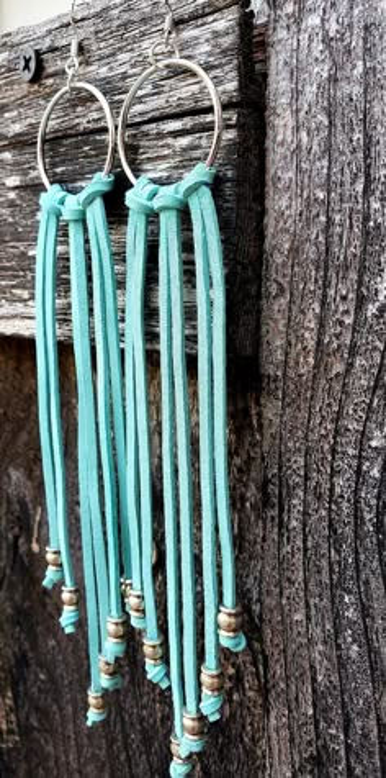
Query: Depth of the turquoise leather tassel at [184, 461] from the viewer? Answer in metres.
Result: 0.305 metres
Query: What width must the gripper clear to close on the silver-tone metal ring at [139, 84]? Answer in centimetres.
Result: 2.6 centimetres
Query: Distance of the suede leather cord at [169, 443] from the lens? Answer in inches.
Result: 12.2 inches
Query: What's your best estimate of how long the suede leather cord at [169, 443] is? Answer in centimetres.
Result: 12.5 centimetres
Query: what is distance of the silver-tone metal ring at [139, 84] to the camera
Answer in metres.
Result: 0.307 metres
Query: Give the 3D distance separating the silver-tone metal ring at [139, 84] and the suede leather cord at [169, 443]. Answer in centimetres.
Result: 8.4 centimetres
